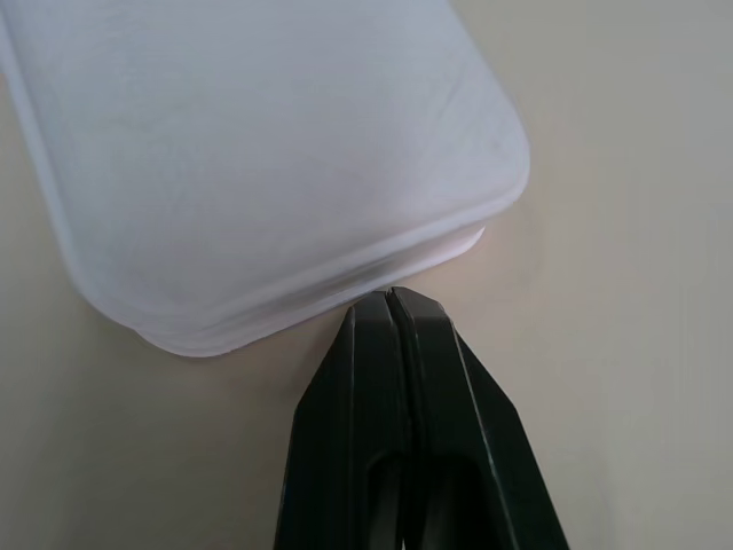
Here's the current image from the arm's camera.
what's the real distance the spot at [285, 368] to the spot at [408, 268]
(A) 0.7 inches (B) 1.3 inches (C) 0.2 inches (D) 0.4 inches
B
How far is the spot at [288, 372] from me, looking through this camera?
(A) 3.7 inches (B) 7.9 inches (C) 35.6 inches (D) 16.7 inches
A
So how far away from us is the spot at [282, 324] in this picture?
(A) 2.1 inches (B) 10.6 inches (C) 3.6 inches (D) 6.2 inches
C
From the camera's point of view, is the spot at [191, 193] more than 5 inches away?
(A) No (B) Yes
A
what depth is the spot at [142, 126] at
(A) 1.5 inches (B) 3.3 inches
B
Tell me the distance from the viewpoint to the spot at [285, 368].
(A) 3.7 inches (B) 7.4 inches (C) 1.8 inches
A
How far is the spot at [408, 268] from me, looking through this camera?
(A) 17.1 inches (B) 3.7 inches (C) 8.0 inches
B
